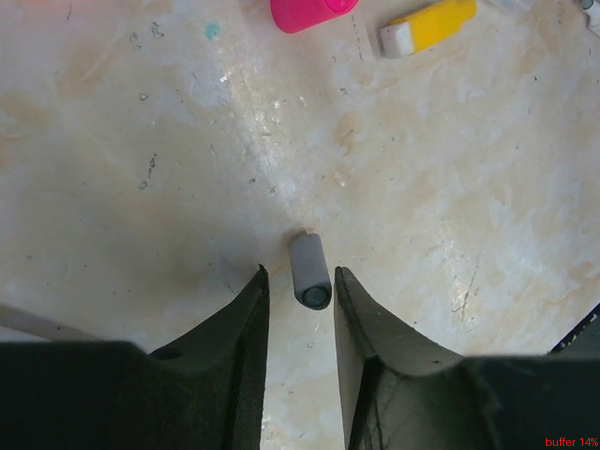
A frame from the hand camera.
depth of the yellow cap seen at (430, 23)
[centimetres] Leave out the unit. 14.6
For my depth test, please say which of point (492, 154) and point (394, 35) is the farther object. point (492, 154)
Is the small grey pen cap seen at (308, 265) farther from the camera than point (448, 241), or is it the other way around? point (448, 241)
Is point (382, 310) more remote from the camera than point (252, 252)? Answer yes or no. no
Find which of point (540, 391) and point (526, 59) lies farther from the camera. point (526, 59)
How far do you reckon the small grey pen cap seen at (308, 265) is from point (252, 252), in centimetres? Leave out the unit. 2.2
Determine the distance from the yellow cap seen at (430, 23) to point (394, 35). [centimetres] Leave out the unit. 1.5
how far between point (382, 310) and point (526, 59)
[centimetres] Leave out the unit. 16.1
